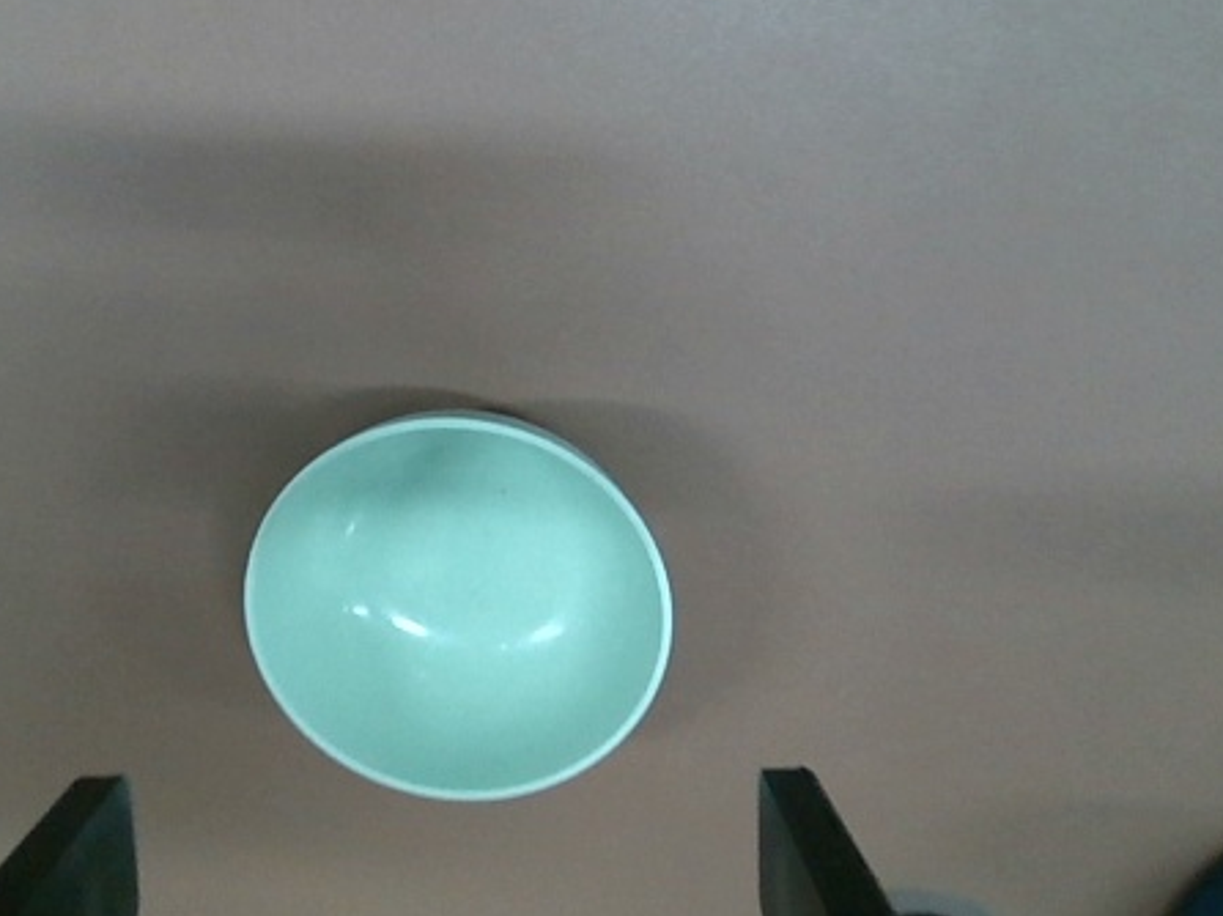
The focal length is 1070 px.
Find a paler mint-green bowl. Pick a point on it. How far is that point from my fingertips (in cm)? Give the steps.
Where the fingertips would meet: at (449, 785), depth ≈ 16.4 cm
Paler mint-green bowl: at (462, 593), depth ≈ 38.4 cm
Ahead = object depth − fingertip depth = 38.4 − 16.4 = 22.0 cm
Right of the fingertips ≈ -1.0 cm
Down from the fingertips ≈ 1.1 cm
Total distance = √(ahead² + right² + down²) = √(22.0² + (-1.0)² + 1.1²) = 22.1 cm
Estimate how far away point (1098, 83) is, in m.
0.320
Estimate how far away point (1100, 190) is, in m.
0.330
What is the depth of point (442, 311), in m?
0.357
